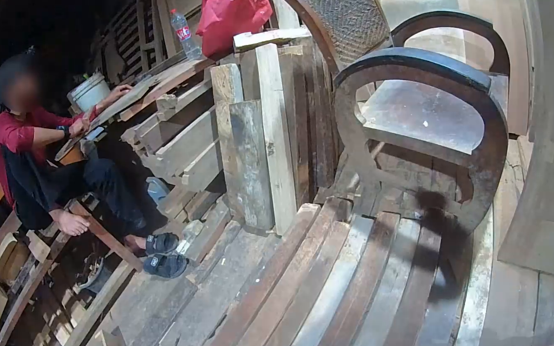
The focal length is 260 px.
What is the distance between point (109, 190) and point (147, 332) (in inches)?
26.41

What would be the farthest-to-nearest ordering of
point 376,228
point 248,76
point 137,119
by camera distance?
point 137,119
point 248,76
point 376,228

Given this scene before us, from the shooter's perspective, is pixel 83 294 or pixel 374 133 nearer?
pixel 374 133

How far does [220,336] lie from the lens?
66.3cm

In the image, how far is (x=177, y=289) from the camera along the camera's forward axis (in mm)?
971

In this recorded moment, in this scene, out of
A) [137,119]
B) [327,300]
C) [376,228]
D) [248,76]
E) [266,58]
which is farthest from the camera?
[137,119]

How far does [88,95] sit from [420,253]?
1969 mm

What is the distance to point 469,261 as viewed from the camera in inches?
25.40

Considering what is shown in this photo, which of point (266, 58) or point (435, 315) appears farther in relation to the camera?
point (266, 58)

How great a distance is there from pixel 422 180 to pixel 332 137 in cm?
43.3

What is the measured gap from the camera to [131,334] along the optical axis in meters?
0.849

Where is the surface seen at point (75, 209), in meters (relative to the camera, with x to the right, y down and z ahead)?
(-0.854, 0.146, 0.835)

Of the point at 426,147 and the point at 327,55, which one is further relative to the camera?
the point at 327,55

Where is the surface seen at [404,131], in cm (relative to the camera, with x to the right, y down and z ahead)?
(37.5, -12.4, 68.3)

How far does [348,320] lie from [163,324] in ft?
2.475

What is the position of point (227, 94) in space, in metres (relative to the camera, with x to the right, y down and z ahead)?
(-0.196, -0.314, 0.981)

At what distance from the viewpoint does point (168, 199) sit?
1.153m

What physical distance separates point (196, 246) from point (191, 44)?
1063mm

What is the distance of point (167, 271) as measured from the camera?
1.020 m

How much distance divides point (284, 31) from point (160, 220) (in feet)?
3.667

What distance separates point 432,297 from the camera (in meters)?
0.624

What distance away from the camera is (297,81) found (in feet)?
2.875

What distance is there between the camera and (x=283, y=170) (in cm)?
93.1
